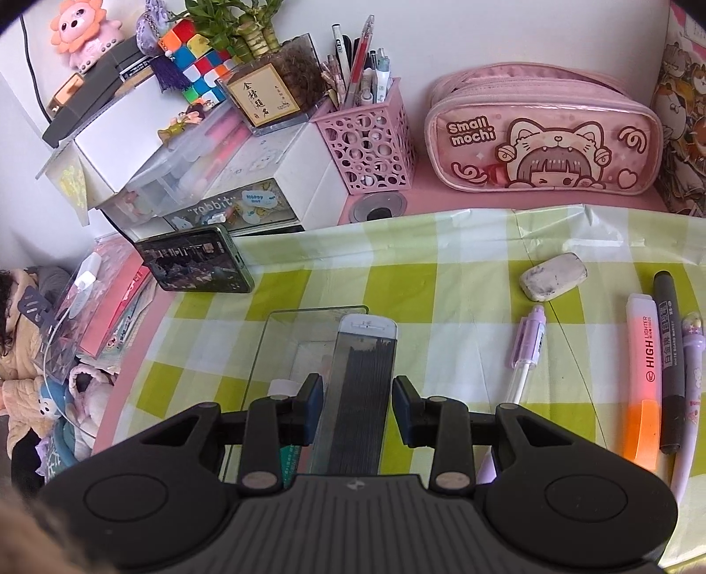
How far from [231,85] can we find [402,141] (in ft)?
0.564

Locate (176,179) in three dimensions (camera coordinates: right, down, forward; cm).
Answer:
(-14.8, -10.6, 22.8)

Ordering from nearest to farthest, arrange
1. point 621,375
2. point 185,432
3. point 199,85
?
point 185,432, point 621,375, point 199,85

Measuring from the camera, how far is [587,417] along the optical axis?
0.148m

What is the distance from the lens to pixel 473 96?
0.194m

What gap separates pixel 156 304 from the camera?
0.358 metres

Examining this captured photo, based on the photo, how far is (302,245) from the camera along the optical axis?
0.881ft

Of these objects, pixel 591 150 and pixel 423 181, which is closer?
pixel 591 150

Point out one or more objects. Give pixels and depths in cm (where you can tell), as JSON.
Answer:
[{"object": "pink pencil case", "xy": [543, 141], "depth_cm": 20.2}, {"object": "lead case", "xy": [360, 375], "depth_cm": 14.6}, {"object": "pink pen holder", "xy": [371, 137], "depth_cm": 26.8}, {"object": "box", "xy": [274, 349], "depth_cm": 25.4}, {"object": "black marker", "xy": [671, 367]}, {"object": "purple pen", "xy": [693, 353]}]

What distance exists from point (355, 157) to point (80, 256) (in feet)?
2.764

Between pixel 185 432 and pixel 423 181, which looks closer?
pixel 185 432

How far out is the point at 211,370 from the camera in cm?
26.5

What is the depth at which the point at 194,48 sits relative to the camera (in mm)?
212

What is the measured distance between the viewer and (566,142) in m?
0.195

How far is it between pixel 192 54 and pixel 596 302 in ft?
1.328

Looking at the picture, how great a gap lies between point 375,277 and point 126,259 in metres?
0.485

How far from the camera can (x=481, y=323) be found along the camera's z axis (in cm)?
20.7

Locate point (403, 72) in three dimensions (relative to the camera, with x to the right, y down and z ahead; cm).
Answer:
(4.7, -22.9, 25.9)
